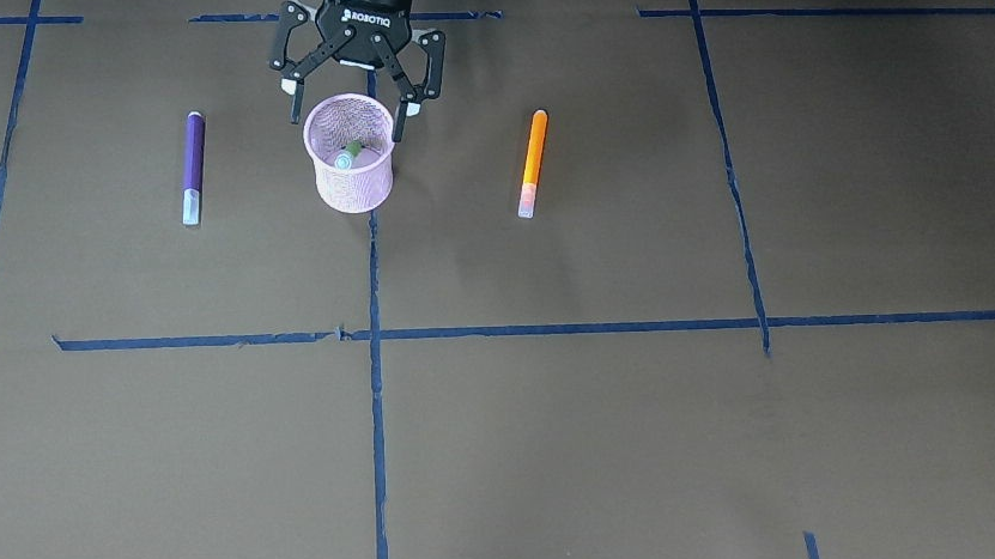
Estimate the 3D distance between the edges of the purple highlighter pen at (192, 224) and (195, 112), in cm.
13.3
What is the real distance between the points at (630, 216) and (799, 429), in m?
0.273
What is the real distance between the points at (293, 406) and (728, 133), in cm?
57.7
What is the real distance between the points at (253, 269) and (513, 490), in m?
0.342
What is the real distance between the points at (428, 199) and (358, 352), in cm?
18.4
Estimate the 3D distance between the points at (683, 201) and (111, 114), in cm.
64.4
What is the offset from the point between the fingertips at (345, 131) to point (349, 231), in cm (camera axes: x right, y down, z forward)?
-1.1, 9.0, 13.7
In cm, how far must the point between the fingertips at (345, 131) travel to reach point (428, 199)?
17.6
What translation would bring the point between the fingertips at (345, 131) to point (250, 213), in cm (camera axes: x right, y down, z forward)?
-11.6, 7.0, 14.1
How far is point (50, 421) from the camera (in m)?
0.786
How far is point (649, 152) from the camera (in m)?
0.939
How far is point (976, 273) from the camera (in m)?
0.892
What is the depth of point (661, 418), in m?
0.814
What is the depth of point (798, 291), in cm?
87.6
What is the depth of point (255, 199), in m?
0.888
